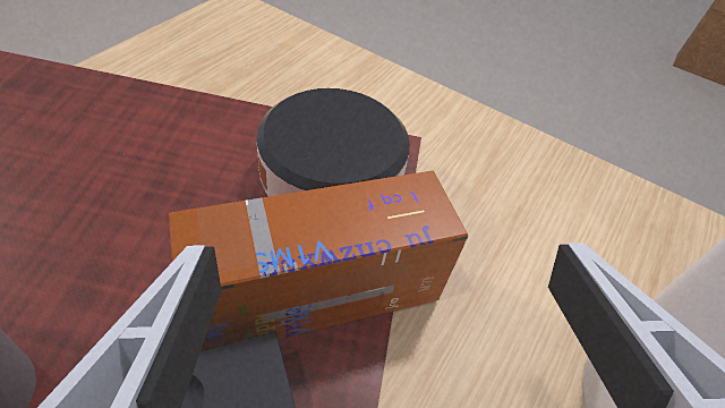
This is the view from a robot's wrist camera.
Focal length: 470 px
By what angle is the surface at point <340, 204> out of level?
0 deg
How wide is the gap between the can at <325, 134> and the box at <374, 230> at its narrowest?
1.5 cm
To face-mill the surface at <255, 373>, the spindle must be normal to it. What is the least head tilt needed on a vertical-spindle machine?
0 deg
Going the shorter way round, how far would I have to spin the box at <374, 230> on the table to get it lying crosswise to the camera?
17 deg
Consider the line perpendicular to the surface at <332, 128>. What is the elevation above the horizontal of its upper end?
90 deg
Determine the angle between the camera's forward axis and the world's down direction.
40 deg
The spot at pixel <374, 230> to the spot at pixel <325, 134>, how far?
8.6 cm
